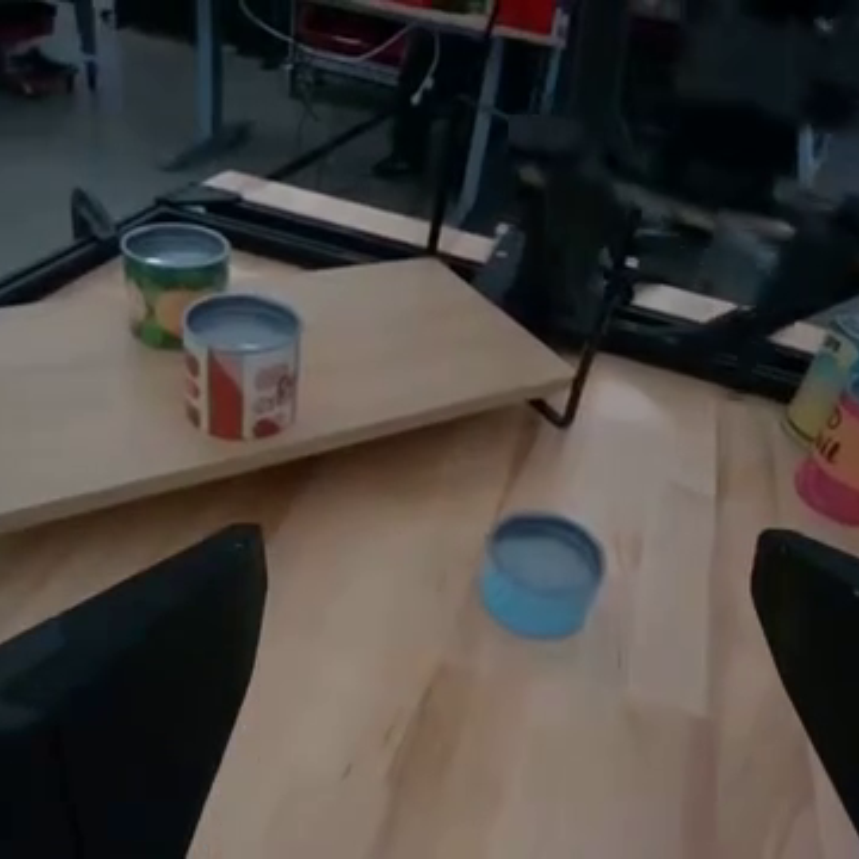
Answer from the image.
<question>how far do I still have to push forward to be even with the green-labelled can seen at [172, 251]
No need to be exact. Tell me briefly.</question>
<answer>380 millimeters forward.</answer>
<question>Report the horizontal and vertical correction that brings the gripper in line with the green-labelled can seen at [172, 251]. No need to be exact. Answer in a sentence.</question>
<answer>It needs 183 millimeters to the left and 3 millimeters up.</answer>
